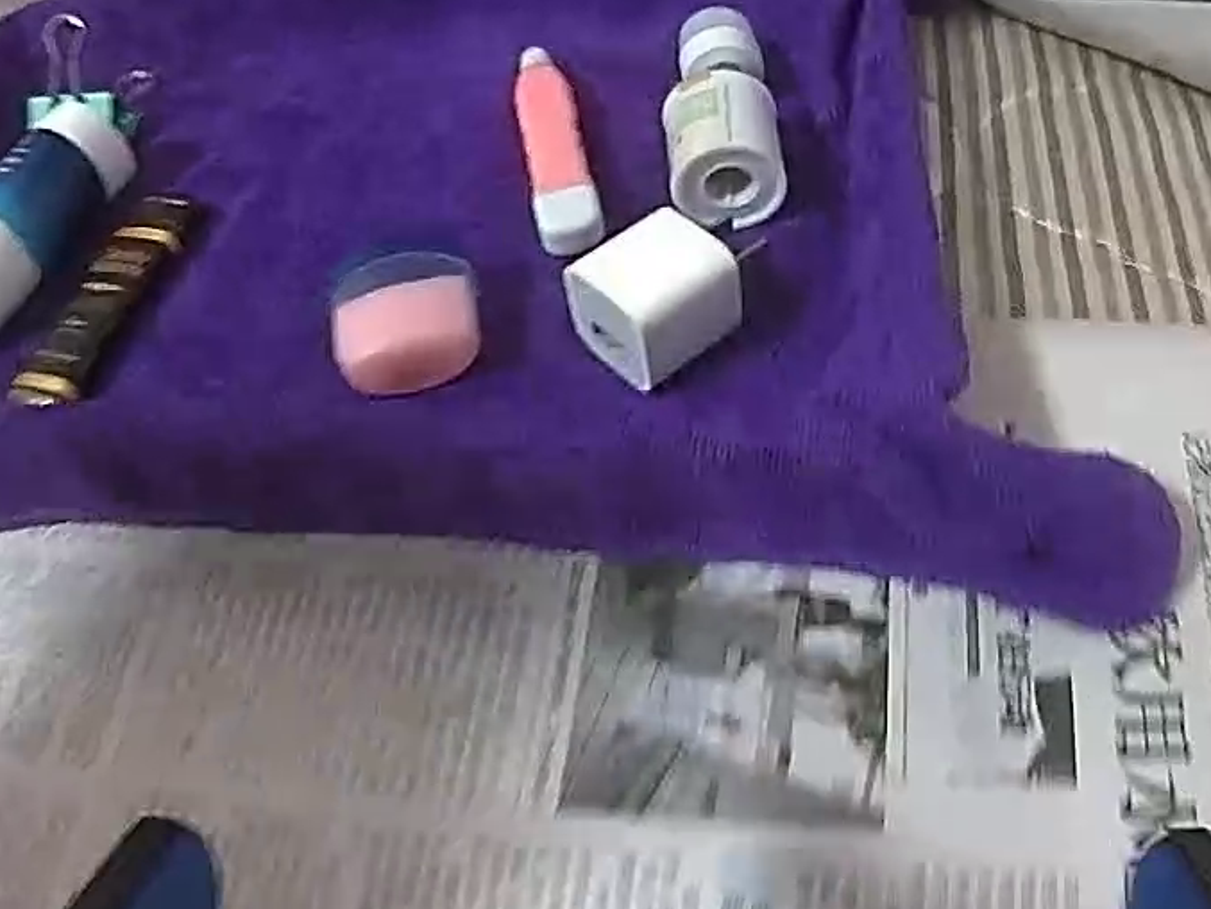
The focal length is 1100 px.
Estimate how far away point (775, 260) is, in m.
0.26
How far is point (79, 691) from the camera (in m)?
0.22
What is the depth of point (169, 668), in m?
0.22
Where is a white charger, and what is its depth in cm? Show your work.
Pixel: (657, 290)
Edges: (587, 344), (727, 245)
Span in the image = √((727 - 587)² + (344 - 245)²) = 171 px
Actual span ≈ 3.9 cm
Distance = focal length · actual span / span in the image = 1100 · 3.9 / 171 = 25.1 cm
